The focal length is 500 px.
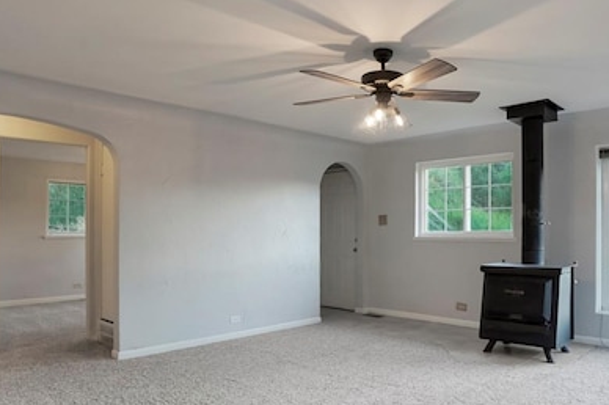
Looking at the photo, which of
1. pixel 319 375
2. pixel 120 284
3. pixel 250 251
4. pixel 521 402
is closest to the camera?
pixel 521 402

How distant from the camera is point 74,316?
7058 mm

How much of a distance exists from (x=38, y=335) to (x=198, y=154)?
2.75 m

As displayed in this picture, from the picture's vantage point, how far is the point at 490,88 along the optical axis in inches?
167

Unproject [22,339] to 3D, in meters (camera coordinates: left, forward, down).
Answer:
(2.96, 5.59, 1.48)

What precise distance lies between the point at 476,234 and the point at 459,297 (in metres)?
0.81

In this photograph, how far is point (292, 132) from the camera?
6.14 meters

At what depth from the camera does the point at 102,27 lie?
327 cm

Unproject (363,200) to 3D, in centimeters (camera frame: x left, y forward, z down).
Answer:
(-86, 704, -3)

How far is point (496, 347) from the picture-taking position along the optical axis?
4.76m

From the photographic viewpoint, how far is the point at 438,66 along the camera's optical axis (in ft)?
9.68

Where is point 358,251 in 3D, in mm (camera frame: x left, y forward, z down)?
(-803, 7123, 724)

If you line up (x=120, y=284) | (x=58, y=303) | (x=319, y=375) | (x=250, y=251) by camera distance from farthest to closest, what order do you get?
(x=58, y=303) > (x=250, y=251) > (x=120, y=284) > (x=319, y=375)

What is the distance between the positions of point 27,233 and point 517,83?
7730 mm

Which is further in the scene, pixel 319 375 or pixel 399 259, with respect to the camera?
pixel 399 259

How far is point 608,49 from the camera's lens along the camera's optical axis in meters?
3.24

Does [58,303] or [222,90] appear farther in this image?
[58,303]

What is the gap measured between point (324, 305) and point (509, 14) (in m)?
5.67

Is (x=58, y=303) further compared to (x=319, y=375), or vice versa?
(x=58, y=303)

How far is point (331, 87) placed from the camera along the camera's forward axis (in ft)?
14.4

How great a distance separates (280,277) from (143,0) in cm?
369

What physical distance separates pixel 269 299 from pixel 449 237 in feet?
7.69

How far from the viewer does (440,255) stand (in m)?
6.15
